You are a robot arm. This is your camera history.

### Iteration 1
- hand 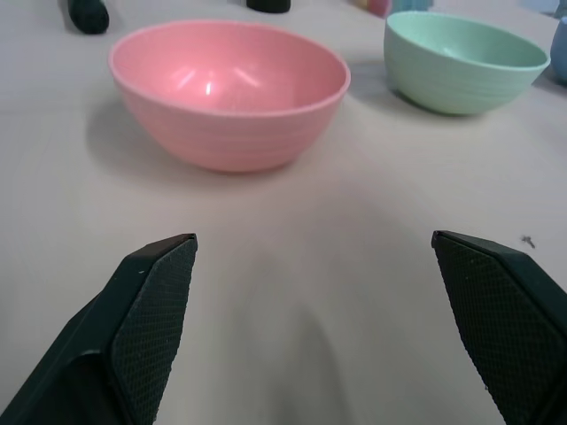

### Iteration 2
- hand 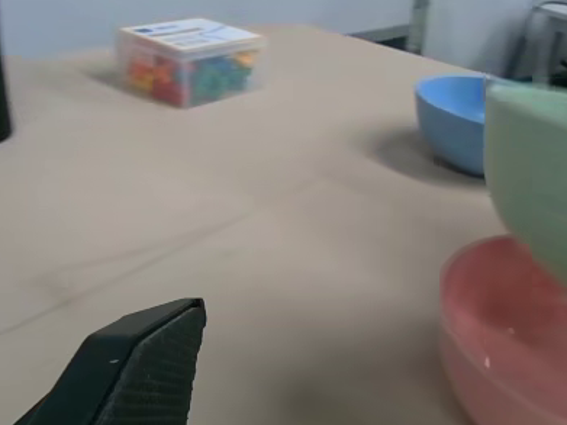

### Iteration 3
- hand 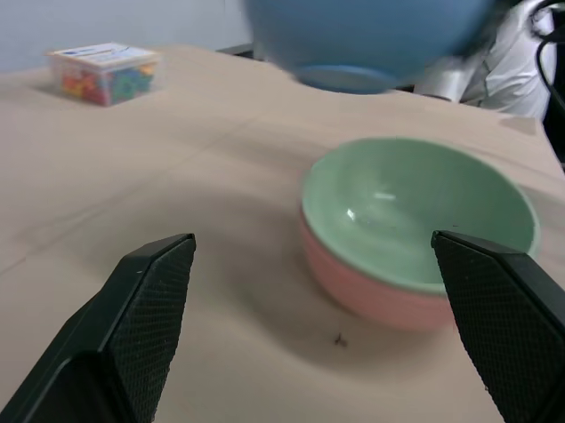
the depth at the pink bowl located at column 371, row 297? 0.179m
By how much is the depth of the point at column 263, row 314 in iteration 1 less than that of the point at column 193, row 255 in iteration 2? 0.194m
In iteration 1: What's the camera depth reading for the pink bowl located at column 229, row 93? 0.275m
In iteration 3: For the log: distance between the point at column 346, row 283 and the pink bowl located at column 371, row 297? 0.014m
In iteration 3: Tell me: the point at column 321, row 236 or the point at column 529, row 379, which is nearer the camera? the point at column 529, row 379
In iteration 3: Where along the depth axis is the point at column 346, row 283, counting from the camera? 0.184m
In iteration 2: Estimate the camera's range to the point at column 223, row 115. 0.560m
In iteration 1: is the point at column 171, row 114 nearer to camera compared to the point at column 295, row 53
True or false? true
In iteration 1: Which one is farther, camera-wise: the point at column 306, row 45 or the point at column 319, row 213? the point at column 306, row 45
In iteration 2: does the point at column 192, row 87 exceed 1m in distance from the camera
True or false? false
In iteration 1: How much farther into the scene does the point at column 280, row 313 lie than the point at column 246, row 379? 0.023m
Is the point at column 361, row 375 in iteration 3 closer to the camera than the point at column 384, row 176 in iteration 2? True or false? true
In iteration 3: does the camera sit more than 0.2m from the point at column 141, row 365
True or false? false
